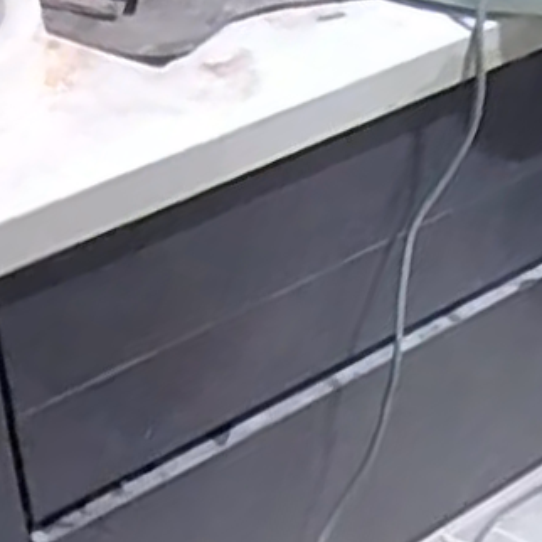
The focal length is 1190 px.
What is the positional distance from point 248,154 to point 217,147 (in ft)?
0.072

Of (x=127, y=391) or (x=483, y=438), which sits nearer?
(x=127, y=391)

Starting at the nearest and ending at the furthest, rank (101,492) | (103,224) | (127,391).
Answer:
(103,224) → (127,391) → (101,492)

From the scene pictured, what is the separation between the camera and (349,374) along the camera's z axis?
100.9 cm

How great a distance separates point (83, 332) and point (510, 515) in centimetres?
85.9

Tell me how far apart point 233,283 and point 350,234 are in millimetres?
100

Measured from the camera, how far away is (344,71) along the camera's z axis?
2.285ft

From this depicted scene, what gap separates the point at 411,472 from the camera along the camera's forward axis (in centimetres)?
121.8

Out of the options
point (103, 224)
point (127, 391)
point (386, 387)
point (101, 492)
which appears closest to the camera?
point (103, 224)

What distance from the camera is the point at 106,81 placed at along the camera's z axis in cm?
68.5

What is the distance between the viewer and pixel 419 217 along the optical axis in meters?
0.879

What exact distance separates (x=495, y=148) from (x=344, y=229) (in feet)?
0.438

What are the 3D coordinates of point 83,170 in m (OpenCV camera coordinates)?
(-0.102, -0.055, 0.645)

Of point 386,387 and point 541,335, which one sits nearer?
point 386,387

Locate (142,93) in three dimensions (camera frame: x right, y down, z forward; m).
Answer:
(-0.075, -0.103, 0.682)

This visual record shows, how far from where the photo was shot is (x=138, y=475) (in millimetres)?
913

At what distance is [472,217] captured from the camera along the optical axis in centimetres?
92.7

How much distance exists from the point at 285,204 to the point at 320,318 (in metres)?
0.163

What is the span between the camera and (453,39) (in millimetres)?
732

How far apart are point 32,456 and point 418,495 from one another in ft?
1.817

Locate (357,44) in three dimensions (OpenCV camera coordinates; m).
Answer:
(0.053, -0.139, 0.720)

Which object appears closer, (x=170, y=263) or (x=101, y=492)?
(x=170, y=263)

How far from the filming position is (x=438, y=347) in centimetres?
107.0
